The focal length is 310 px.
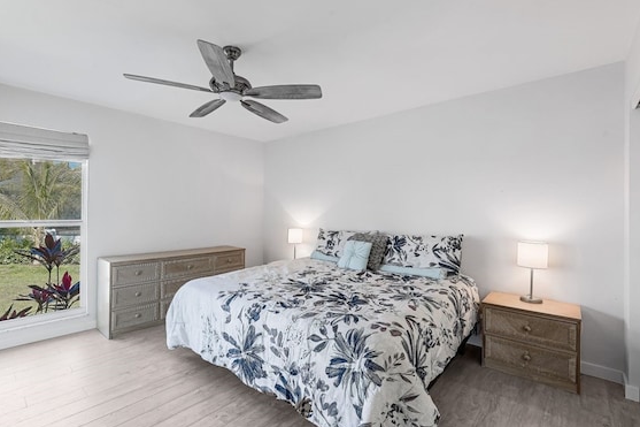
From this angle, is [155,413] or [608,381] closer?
[155,413]

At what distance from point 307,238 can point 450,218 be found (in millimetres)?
2040

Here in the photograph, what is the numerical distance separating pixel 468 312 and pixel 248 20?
2.77 m

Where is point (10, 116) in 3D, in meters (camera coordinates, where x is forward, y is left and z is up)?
(2.88, 2.97, 0.93)

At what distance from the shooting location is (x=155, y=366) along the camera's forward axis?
8.44ft

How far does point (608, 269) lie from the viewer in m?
2.59

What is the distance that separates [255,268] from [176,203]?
5.75 ft

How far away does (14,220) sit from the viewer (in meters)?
2.97

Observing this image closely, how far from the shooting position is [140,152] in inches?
148

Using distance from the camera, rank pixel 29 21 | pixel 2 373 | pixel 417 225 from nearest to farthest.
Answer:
pixel 29 21
pixel 2 373
pixel 417 225

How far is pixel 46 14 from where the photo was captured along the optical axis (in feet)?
6.14

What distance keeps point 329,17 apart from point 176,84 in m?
1.11

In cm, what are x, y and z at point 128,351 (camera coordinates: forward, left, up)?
(284, 181, -130)

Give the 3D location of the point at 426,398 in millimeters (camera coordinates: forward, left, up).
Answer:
(1613, -553, -962)

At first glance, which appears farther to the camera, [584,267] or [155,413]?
[584,267]

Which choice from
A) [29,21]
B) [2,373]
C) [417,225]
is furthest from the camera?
[417,225]

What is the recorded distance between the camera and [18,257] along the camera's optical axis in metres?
3.03

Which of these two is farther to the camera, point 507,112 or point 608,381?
point 507,112

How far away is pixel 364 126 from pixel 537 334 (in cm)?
284

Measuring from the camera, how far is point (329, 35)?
2.12m

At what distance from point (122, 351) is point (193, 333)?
929mm

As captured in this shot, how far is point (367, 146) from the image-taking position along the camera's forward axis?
4009mm

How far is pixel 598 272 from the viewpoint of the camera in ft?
8.60
